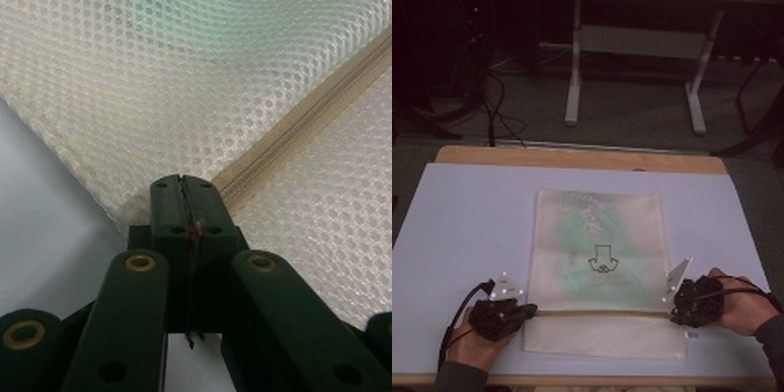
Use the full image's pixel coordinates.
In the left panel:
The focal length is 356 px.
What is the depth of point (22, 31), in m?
0.13
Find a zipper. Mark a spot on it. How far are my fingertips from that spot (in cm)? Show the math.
Where the fingertips would meet: pixel (178, 202), depth ≈ 11.2 cm
Zipper: pixel (326, 102), depth ≈ 13.1 cm
Ahead = object depth - fingertip depth = 13.1 - 11.2 = 1.9 cm
Right of the fingertips ≈ 5.7 cm
Down from the fingertips ≈ -3.7 cm
Total distance = sqrt(ahead^2 + right^2 + down^2) = sqrt(1.9^2 + 5.7^2 + (-3.7)^2) = 7.1 cm
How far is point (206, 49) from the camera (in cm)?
14.4
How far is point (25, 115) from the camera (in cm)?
12.0
